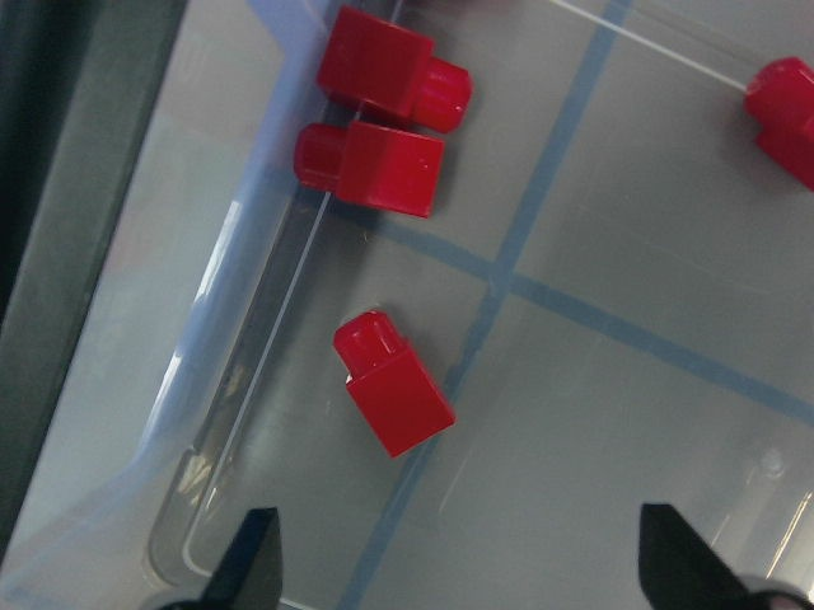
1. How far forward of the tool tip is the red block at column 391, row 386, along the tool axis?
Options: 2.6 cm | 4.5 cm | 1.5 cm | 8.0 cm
8.0 cm
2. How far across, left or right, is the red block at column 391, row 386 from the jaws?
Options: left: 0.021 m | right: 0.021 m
left: 0.021 m
